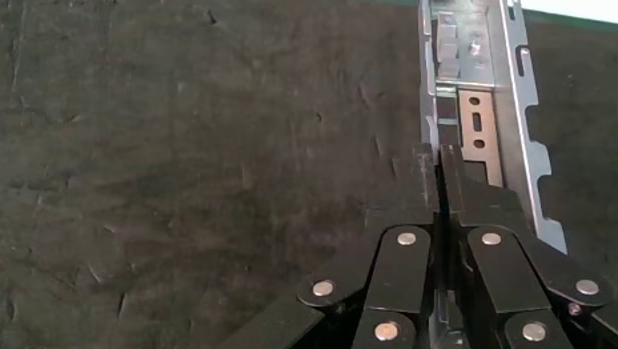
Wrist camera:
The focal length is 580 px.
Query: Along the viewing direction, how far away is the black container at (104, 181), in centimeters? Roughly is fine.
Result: 18 cm
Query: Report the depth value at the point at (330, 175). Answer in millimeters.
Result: 204 mm
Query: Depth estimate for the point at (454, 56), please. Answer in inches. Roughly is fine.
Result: 7 in
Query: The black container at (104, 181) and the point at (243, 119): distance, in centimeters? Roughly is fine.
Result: 5 cm
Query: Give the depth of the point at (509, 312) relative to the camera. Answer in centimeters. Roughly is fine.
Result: 9 cm
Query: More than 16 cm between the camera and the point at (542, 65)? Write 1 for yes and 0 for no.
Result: 1
